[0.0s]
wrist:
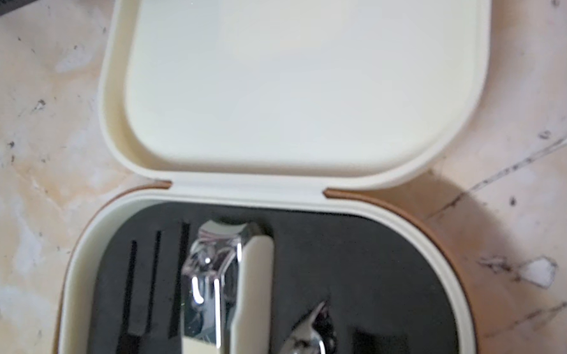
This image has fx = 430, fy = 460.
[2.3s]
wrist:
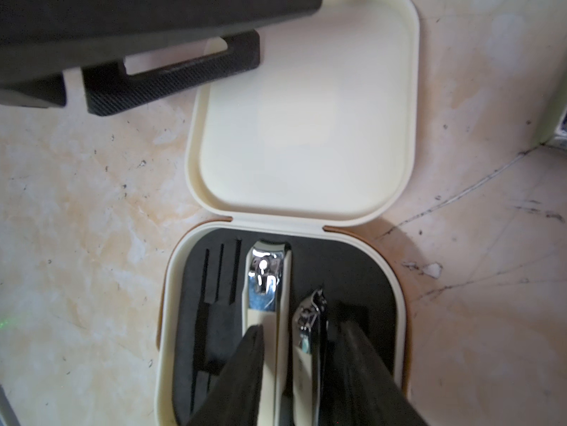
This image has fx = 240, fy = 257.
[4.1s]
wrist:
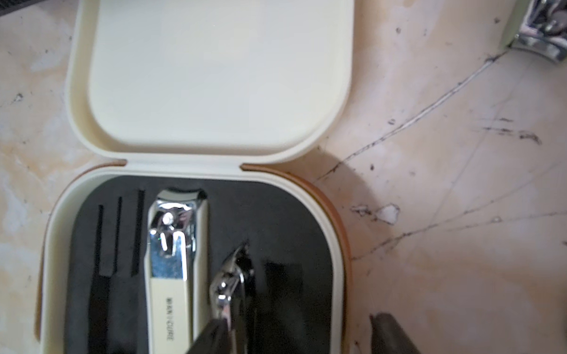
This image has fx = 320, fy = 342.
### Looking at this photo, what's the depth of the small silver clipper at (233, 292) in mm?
About 101 millimeters

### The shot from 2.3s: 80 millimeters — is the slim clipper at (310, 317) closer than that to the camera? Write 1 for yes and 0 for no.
0

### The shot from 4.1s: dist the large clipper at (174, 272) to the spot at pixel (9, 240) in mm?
About 98 millimeters

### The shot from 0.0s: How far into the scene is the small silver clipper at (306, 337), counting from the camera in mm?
About 97 millimeters

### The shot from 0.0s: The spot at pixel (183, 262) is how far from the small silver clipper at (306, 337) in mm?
About 39 millimeters

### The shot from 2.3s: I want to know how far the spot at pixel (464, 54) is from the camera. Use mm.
About 100 millimeters

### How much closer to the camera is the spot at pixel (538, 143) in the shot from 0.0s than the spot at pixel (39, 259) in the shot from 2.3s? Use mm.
83 millimeters

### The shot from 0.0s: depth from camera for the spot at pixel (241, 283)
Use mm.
About 100 millimeters

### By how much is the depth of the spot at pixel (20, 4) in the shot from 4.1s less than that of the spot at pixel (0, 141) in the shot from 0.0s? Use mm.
60 millimeters

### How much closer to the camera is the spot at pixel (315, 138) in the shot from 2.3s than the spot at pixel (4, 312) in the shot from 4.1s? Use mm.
31 millimeters

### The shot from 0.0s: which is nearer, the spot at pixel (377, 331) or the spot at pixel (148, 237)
The spot at pixel (377, 331)

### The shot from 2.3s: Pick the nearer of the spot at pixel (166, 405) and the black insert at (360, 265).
The black insert at (360, 265)

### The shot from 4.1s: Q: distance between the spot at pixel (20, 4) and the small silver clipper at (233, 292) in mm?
About 116 millimeters

